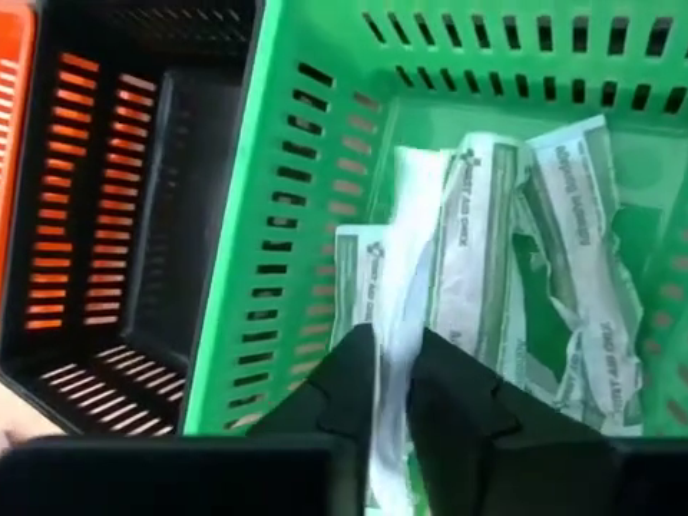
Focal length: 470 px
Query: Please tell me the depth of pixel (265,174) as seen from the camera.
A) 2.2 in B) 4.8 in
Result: B)
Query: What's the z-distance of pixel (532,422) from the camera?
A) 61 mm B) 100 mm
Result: A)
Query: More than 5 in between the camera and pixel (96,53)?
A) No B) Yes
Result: B)
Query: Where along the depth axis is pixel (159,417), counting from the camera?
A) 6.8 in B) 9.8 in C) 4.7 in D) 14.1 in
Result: A)
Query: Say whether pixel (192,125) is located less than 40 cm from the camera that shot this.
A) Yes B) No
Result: A)
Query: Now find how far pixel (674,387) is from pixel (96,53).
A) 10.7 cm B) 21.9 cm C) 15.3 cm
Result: B)
